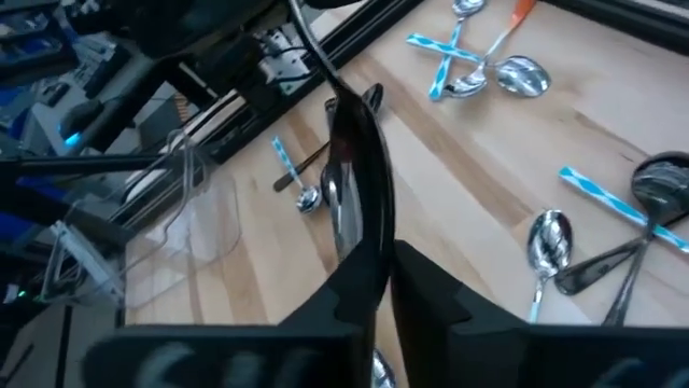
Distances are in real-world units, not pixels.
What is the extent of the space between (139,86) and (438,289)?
3.164ft

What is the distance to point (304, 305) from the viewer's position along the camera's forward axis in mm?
65

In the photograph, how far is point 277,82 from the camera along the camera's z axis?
1.901 feet

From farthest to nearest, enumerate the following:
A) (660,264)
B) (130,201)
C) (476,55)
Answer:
1. (130,201)
2. (476,55)
3. (660,264)

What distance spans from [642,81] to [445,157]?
193mm

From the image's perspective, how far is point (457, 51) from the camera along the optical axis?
17.32 inches

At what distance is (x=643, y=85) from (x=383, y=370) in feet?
1.17

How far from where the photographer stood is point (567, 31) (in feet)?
1.29

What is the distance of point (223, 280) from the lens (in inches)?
18.13

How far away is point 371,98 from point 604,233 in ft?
0.98

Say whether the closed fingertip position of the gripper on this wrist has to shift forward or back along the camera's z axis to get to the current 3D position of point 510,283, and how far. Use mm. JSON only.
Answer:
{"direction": "forward", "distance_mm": 188}

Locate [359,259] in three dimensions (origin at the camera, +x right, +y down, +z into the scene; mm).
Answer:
(3, 16, 89)

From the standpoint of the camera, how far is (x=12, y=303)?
0.61 metres

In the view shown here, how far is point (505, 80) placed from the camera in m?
0.39

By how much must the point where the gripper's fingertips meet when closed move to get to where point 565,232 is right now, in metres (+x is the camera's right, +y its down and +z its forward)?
(0.166, 0.011, 0.172)

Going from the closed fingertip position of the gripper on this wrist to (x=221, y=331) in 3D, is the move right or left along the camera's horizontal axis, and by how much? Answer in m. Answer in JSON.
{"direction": "left", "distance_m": 0.023}

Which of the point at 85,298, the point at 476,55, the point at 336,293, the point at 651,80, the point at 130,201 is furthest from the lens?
the point at 130,201

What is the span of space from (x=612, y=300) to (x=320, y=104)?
0.44 m

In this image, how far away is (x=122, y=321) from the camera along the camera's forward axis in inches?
20.44

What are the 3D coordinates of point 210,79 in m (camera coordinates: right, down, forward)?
(-0.189, -0.160, 0.472)

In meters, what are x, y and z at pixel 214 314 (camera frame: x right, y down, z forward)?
(-0.170, 0.149, 0.439)

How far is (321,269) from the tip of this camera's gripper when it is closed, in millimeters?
296

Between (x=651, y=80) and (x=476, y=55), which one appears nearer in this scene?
(x=651, y=80)

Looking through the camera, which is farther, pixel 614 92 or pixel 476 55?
pixel 476 55

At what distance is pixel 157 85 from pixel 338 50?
551 millimetres

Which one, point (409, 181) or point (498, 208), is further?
point (409, 181)

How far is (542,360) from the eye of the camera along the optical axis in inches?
1.55
